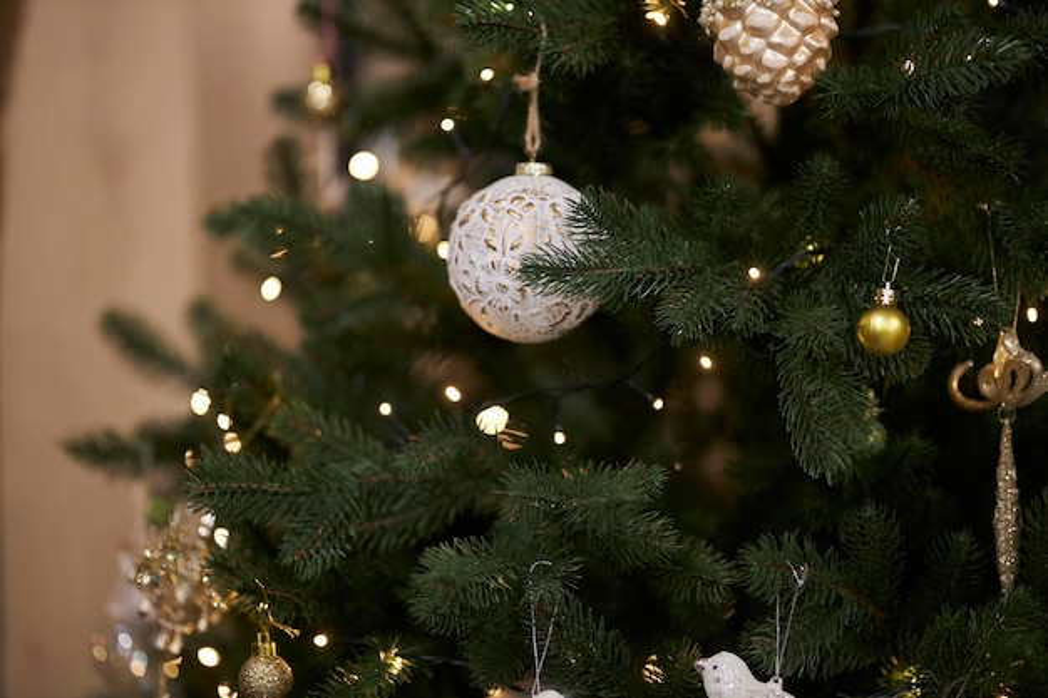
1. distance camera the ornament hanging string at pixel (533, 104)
~0.853 metres.
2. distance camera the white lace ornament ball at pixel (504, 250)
~0.806 metres.
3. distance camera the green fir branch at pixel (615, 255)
~0.770 metres.
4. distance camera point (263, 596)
~0.830 metres.
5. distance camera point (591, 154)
~0.951 metres.
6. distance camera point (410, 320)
~1.073 metres.
